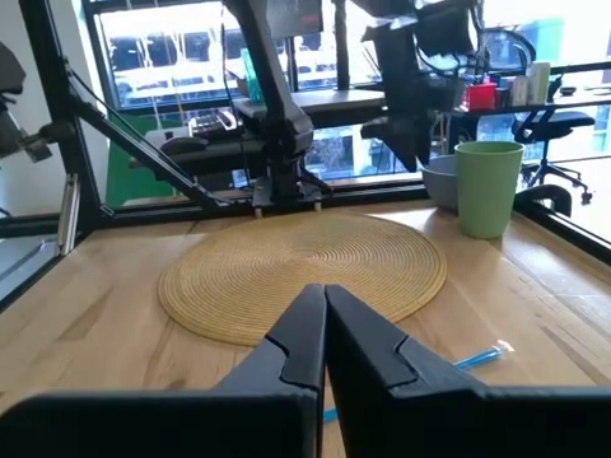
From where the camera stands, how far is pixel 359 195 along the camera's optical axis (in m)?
0.752

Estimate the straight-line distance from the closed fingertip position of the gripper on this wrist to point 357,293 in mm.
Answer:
359

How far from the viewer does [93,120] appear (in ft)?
2.201

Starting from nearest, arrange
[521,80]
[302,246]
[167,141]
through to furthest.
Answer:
[302,246], [167,141], [521,80]

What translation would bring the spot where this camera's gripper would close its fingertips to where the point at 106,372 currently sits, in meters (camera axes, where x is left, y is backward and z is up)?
(0.186, -0.254, -0.111)

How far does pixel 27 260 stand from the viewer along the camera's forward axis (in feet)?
2.051

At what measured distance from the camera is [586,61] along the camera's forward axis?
3.499 m

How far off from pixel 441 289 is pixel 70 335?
0.401 meters

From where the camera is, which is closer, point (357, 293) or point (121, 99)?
point (357, 293)

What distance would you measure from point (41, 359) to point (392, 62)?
55.6cm

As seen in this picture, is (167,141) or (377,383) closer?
(377,383)

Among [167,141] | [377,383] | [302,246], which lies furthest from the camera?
[167,141]

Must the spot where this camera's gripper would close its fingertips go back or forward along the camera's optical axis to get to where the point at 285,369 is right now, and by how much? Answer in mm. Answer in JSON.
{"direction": "back", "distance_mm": 46}

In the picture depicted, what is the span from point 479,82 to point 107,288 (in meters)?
2.460

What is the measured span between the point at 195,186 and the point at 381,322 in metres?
0.693

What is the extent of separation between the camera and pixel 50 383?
354 mm

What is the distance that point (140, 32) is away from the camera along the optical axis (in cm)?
314.4

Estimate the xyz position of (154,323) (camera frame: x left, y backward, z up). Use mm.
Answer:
(161, -432, -101)

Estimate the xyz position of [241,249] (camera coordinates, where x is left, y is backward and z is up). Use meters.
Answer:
(0.093, -0.593, -0.030)

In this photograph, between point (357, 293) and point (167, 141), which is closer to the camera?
point (357, 293)

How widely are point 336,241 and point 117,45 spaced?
3.322 meters

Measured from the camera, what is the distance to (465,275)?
19.19 inches

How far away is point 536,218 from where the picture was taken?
24.71 inches

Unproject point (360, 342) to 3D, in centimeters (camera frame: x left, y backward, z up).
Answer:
(-1.0, -7.3, -2.0)

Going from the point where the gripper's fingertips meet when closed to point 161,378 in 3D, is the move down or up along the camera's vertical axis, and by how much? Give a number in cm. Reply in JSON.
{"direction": "down", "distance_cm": 11.1}

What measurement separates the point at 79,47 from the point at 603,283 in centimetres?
361.2

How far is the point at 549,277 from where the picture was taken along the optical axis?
1.542 feet
